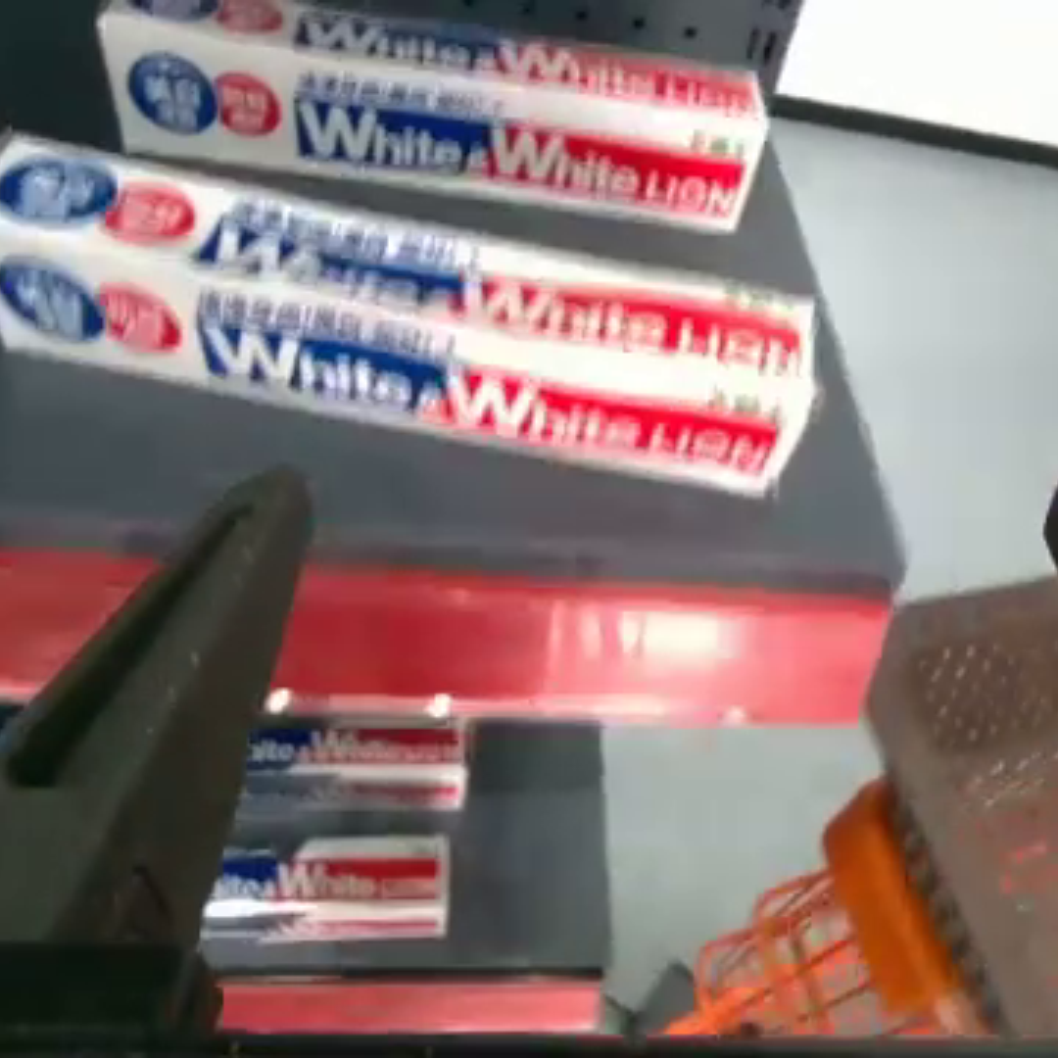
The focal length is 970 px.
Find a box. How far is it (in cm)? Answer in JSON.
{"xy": [451, 107], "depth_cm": 31.3}
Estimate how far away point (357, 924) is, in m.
0.55
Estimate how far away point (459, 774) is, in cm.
60.4
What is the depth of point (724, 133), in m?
0.33
